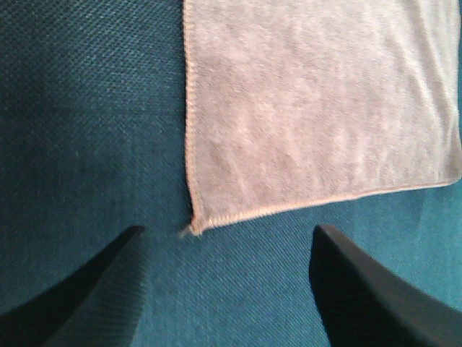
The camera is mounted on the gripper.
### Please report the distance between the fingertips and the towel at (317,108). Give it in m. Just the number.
0.146

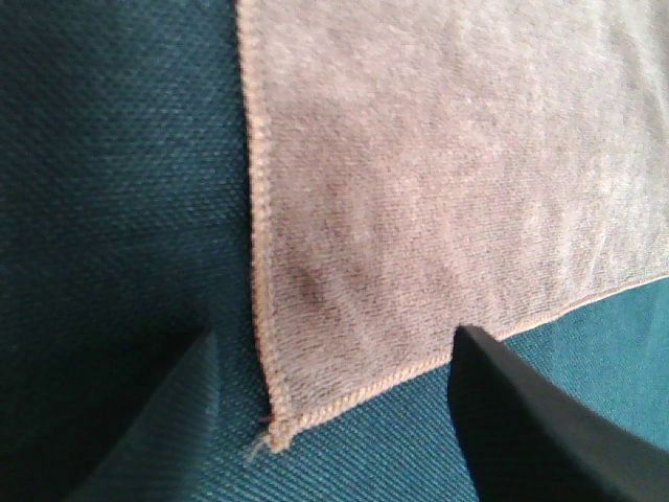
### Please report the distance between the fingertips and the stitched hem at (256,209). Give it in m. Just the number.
0.041

